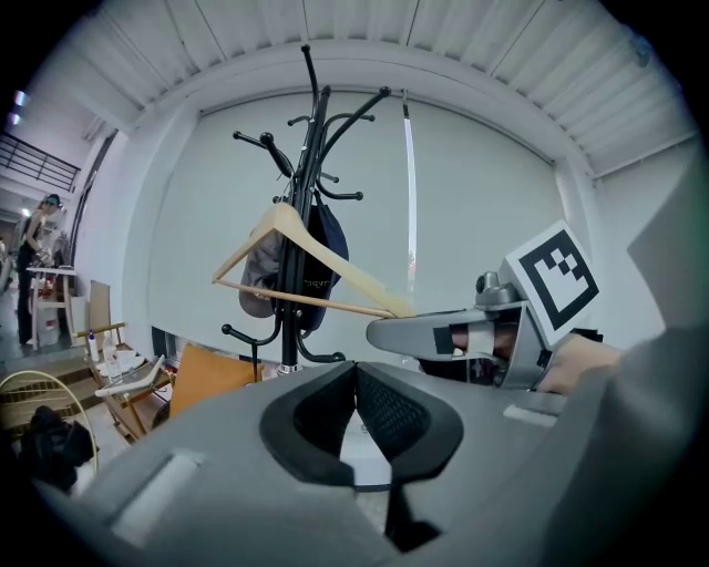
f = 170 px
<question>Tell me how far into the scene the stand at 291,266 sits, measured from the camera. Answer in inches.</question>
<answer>11.8in</answer>
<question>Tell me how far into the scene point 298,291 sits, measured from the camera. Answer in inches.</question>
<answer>11.8in</answer>
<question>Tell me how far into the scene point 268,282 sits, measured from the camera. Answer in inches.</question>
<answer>12.9in</answer>
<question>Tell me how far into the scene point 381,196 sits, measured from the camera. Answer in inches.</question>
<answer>31.1in</answer>
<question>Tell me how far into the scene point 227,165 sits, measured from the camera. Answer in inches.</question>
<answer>30.5in</answer>
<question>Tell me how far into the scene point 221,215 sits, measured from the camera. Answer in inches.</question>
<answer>29.7in</answer>
